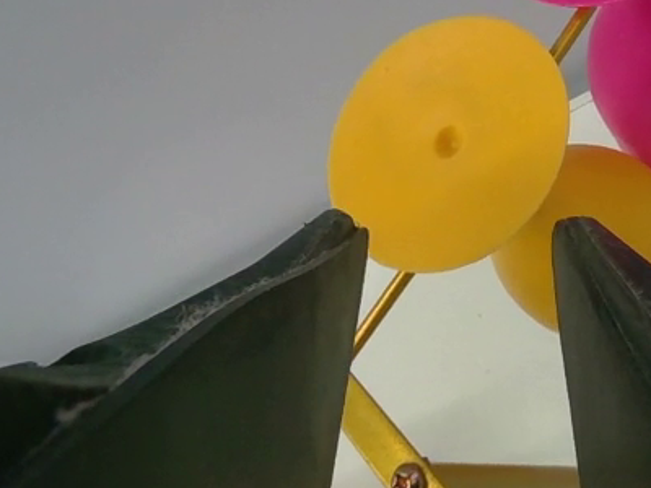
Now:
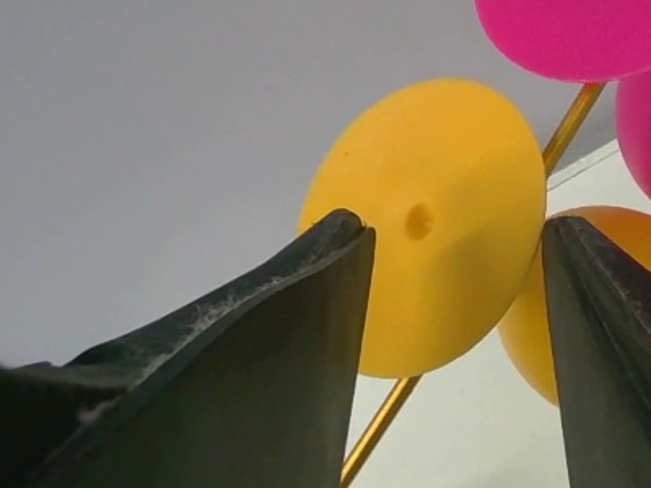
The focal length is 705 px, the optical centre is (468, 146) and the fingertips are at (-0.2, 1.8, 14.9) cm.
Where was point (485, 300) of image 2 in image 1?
[500, 218]
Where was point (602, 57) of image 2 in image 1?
out of view
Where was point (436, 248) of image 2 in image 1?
[462, 166]
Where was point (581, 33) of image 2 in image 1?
out of view
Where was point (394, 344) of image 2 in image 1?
[408, 242]
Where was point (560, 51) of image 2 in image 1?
out of view
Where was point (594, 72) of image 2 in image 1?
out of view
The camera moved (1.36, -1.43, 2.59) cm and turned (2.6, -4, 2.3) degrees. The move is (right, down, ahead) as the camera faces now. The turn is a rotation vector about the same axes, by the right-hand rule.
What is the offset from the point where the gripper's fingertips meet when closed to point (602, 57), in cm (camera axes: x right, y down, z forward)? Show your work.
Match in image 1: out of view, so can't triangulate
Depth ≈ 15.3 cm
Right of the camera = (x - centre x) * depth / focal length = (602 - 468) * 15.3 / 705 = 2.9 cm
Down from the camera = (y - centre y) * depth / focal length = (57 - 146) * 15.3 / 705 = -1.9 cm
From the fingertips = (right, down, depth) - fingertips = (2.9, -1.9, 15.3) - (-0.2, 1.8, 14.9) = (3.1, -3.7, 0.4) cm
Would closing now pinch that exact spot? no
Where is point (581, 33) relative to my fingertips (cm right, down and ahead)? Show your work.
Match in image 1: out of view, so can't triangulate
Depth ≈ 15.8 cm
Right of the camera = (x - centre x) * depth / focal length = (581 - 468) * 15.8 / 705 = 2.5 cm
Down from the camera = (y - centre y) * depth / focal length = (33 - 146) * 15.8 / 705 = -2.5 cm
From the fingertips = (right, down, depth) - fingertips = (2.5, -2.5, 15.8) - (-0.2, 1.8, 14.9) = (2.7, -4.3, 0.9) cm
Would closing now pinch that exact spot? no
